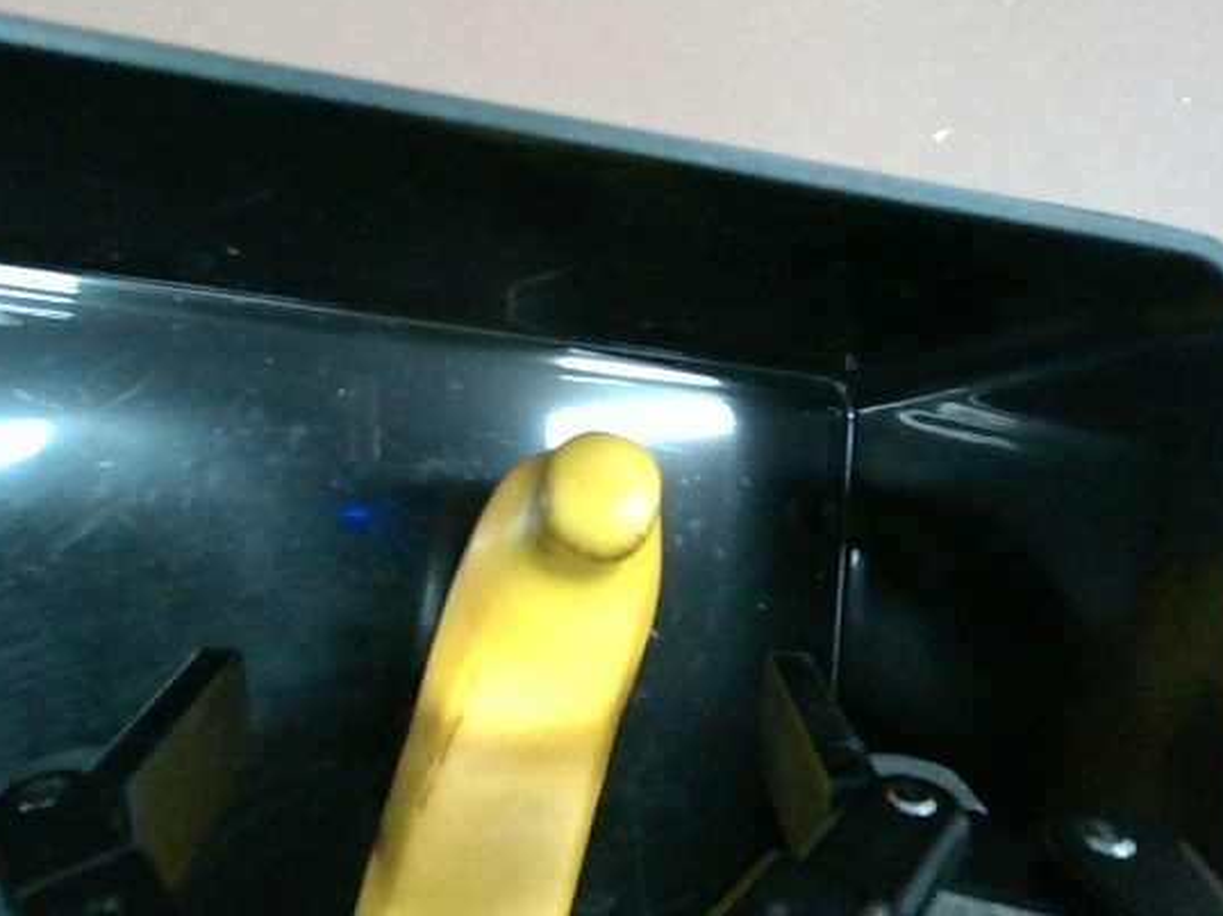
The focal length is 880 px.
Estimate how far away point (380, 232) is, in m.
0.151
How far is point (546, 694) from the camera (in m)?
0.150
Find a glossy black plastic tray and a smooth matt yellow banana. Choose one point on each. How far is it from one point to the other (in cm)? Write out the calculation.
Glossy black plastic tray: at (1010, 485), depth ≈ 17.0 cm
Smooth matt yellow banana: at (521, 701), depth ≈ 15.1 cm
Offset in the image plane ≈ 10.0 cm
Depth offset = 17.0 - 15.1 = 1.9 cm
Straight-line distance = √(offset in the image plane² + depth offset²) = √(10.0² + 1.9²) = 10.2 cm
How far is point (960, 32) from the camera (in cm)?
24.1
